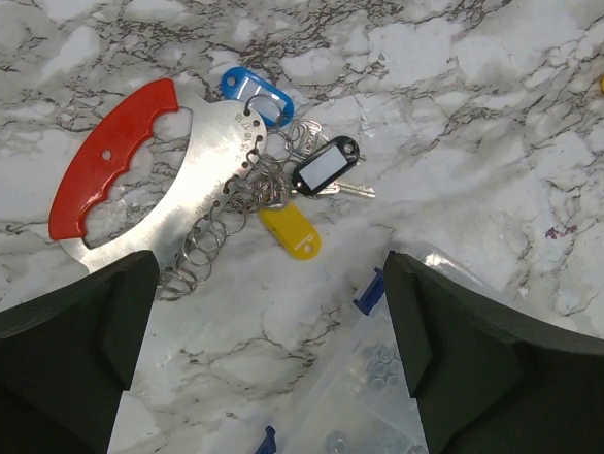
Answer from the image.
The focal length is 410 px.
1. I want a half-size crop that includes the red handle. Which half do I discard, left or right?
(A) right
(B) left
A
2. If a card slides sideways across the lens and the red handle is still visible after the yellow tag at pixel (x=288, y=224) is hidden, which side did the card come from, left or right?
(A) right
(B) left
A
